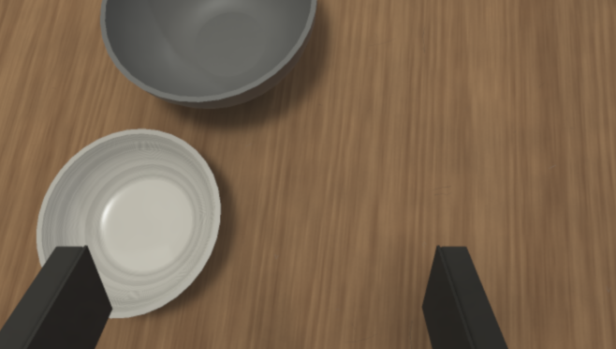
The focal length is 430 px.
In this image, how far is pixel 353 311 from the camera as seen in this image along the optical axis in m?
0.247

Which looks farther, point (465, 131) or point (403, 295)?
point (465, 131)

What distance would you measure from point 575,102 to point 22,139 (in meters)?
0.362

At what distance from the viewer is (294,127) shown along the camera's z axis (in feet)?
0.915

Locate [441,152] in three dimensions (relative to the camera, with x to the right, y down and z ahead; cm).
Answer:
(8.3, -1.4, 26.4)

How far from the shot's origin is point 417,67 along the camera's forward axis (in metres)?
0.280

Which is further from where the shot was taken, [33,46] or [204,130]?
[33,46]

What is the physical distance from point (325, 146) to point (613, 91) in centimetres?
18.3

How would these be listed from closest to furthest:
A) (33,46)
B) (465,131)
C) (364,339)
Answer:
(364,339), (465,131), (33,46)

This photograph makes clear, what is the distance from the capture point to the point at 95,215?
0.271 metres

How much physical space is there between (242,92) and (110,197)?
0.114 metres

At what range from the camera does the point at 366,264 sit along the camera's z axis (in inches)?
9.94

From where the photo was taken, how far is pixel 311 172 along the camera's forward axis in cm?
27.0

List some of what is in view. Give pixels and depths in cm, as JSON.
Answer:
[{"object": "bowl", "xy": [135, 216], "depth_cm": 27.1}]

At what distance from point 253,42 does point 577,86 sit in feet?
0.694

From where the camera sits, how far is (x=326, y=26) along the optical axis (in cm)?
29.5

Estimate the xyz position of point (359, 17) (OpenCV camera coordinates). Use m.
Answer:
(0.036, -0.108, 0.294)

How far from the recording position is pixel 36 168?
0.957ft
